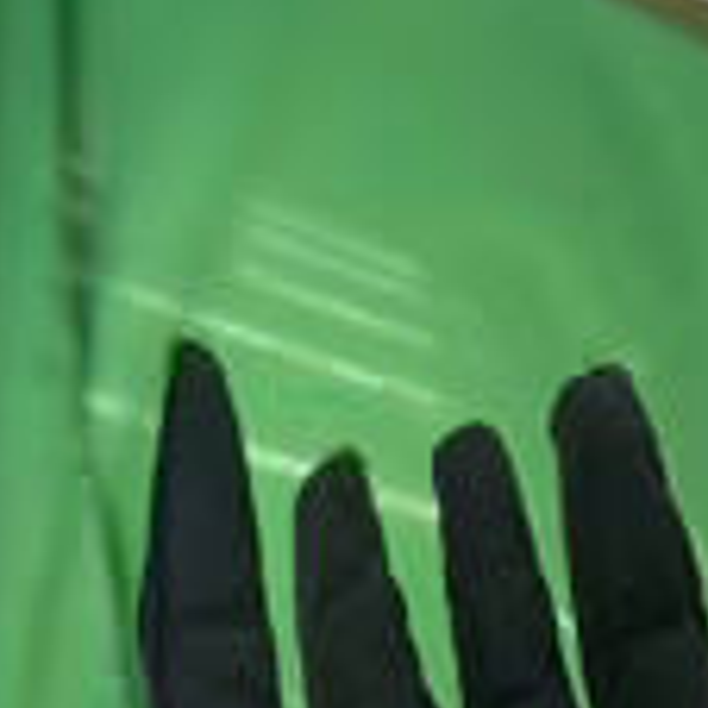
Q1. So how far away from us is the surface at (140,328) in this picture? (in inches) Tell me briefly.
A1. The depth of the surface at (140,328) is 45.6 inches.

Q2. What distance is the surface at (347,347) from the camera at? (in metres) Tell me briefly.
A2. The range from the camera to the surface at (347,347) is 1.127 metres.

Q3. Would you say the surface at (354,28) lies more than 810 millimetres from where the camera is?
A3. Yes.

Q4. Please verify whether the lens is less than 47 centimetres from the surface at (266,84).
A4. No.

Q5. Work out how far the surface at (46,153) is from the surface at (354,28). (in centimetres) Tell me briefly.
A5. The surface at (354,28) lies at a distance from the surface at (46,153) of about 46.4 centimetres.

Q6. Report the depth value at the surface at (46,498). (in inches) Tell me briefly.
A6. Measured from the camera, the surface at (46,498) is 47.4 inches away.

